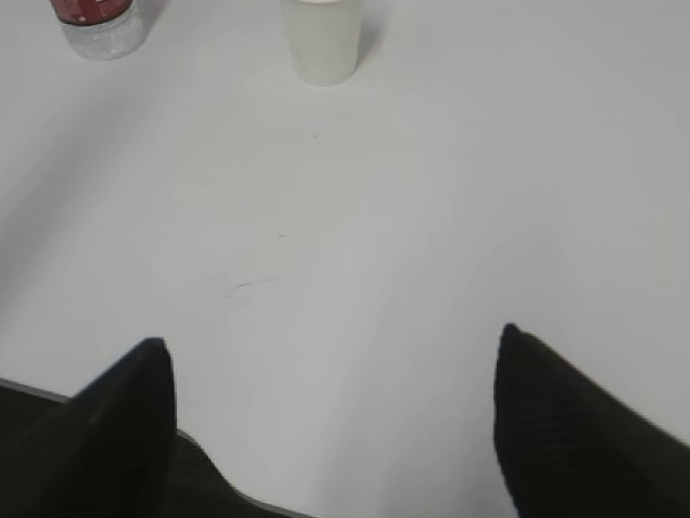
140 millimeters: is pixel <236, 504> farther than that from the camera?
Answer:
yes
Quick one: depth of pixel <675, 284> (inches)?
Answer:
15.7 inches
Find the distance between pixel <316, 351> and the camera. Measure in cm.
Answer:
37.0 centimeters
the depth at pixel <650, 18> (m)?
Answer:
0.567 meters
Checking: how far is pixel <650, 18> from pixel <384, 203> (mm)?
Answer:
336 millimeters
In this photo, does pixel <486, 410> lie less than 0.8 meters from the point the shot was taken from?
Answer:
yes
